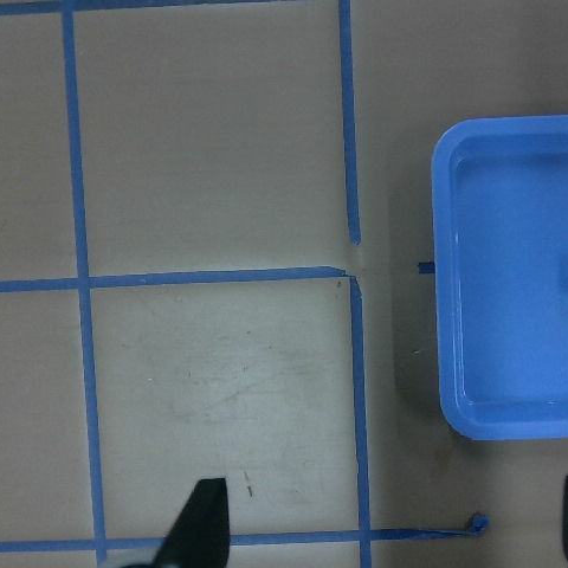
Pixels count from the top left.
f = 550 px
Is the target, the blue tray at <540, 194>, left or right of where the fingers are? The answer is right.
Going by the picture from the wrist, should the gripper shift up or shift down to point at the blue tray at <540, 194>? The gripper should go up.
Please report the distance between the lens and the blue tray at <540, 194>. I'd say 47.9 cm.
